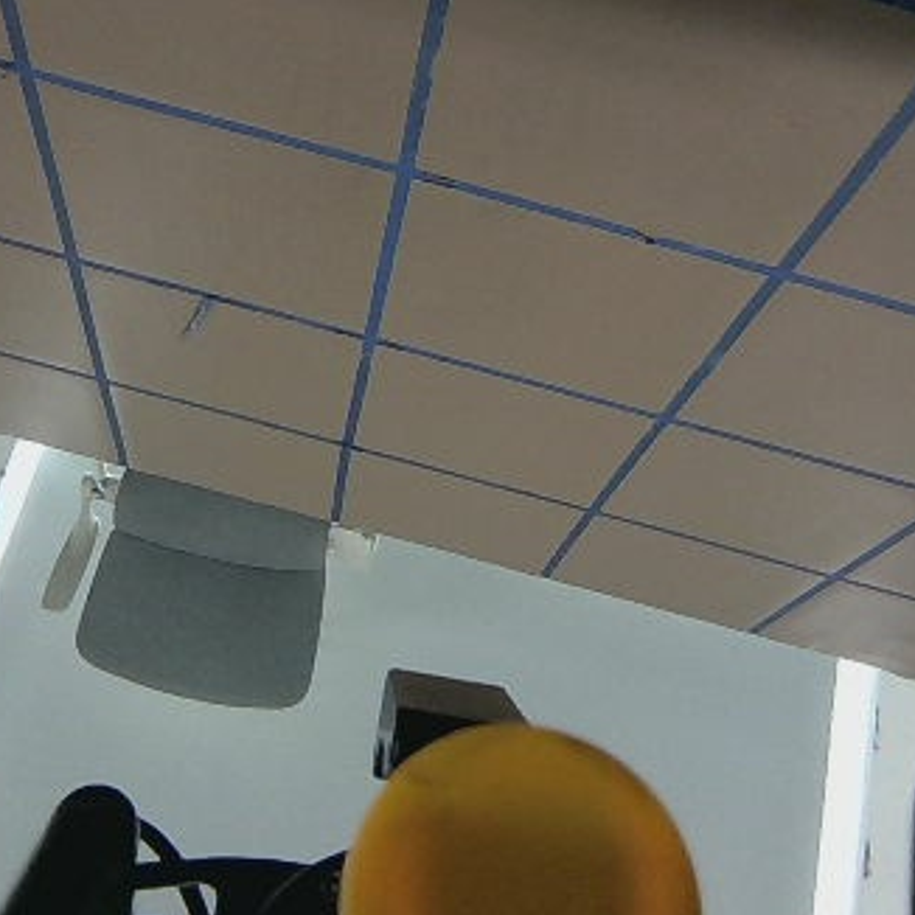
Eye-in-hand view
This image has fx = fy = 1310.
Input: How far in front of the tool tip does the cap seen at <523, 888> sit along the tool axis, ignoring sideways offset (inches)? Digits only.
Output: 0.2
